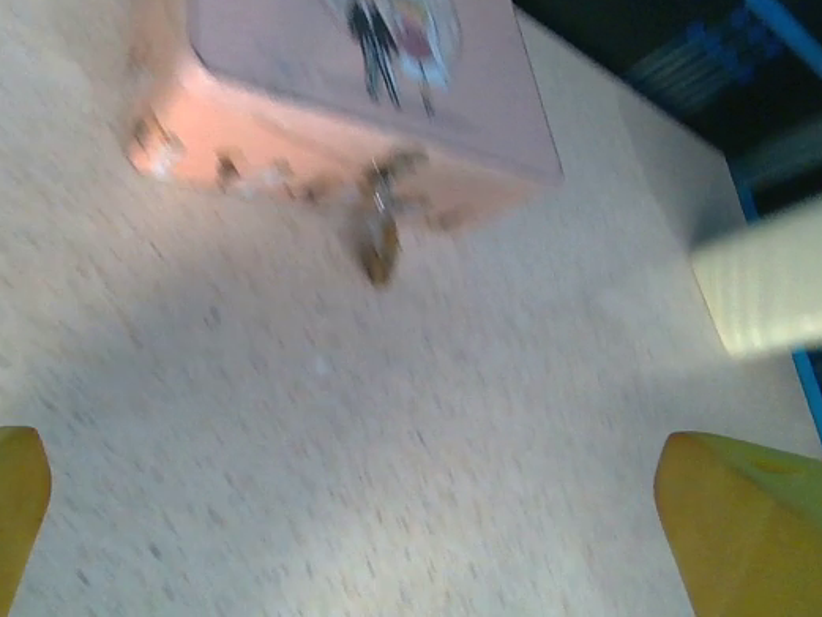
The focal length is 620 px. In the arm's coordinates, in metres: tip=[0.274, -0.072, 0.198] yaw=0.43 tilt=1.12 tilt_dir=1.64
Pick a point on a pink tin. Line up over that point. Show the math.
Pink tin: at (321, 37)
Where the gripper would land: (48, 533)
Error right in the image ~ 0.052 m
Error up in the image ~ 0.214 m
Image right, in the arm's axes = (cos(yaw), sin(yaw)) = (cos(0.43), sin(0.43)) = (0.909, 0.417)
Image up, in the arm's axes = (-sin(yaw), cos(yaw)) = (-0.417, 0.909)
Move = error right * image right + error up * image up = 0.052 * (0.909, 0.417) + 0.214 * (-0.417, 0.909) = (-0.042, 0.216) m
Target = tip + move = (0.274, -0.072) + (-0.042, 0.216) = (0.232, 0.144) m
Distance to move = sqrt((-0.042)**2 + 0.216**2) = 0.220 m
Lined up to begin with (within 0.02 m)? 0.220 >= 0.02, so no
